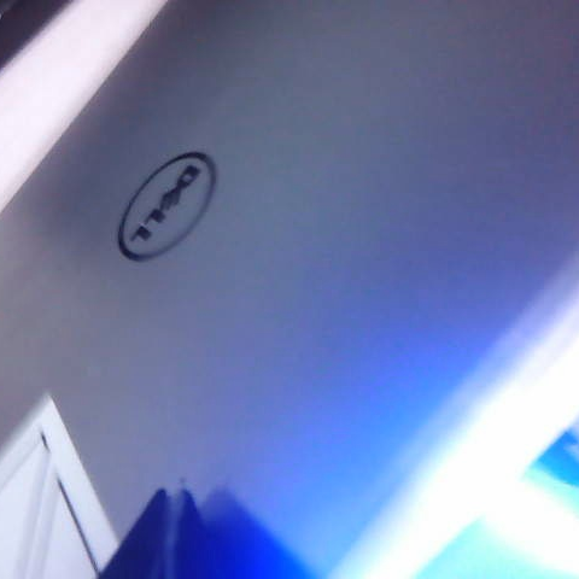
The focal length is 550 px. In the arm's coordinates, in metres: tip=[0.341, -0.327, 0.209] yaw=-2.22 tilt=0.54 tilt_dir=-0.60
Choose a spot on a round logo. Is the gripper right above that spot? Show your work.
Round logo: pixel (165, 208)
Going straight down, the gripper lands at: (180, 487)
Gap right in the image: about -0.012 m
Gap up in the image: about 0.065 m
Image right, in the arm's axes = (cos(yaw), sin(yaw)) = (cos(-2.22), sin(-2.22)) = (-0.605, -0.797)
Image up, in the arm's axes = (-sin(yaw), cos(yaw)) = (0.797, -0.605)
Move = gap right * image right + gap up * image up = -0.012 * (-0.605, -0.797) + 0.065 * (0.797, -0.605) = (0.059, -0.030) m
Goal = tip + move = (0.341, -0.327) + (0.059, -0.030) = (0.400, -0.357) m
Distance to move = sqrt(0.059^2 + (-0.030)^2) = 0.066 m
Lined up (within 0.02 m)? 0.066 >= 0.02, so no
